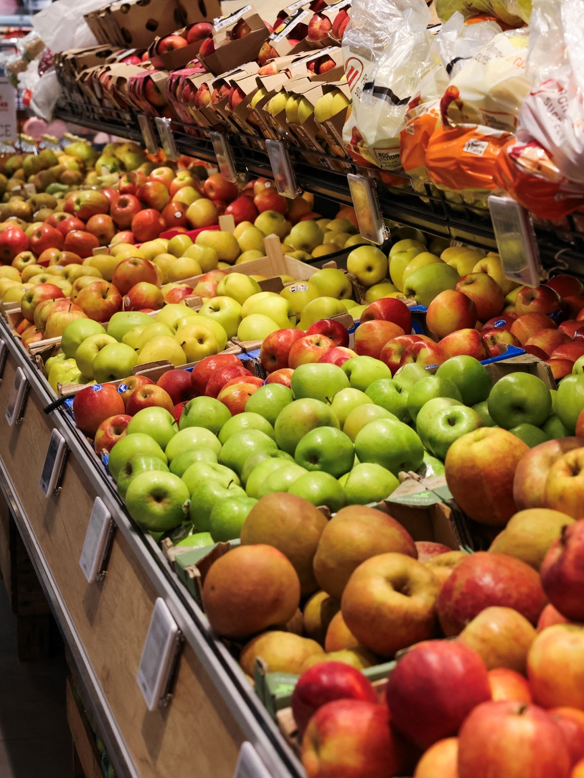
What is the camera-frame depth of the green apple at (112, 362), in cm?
261.3
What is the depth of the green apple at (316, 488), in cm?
169.0
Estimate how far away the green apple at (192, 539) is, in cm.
175.2
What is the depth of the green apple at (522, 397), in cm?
180.2
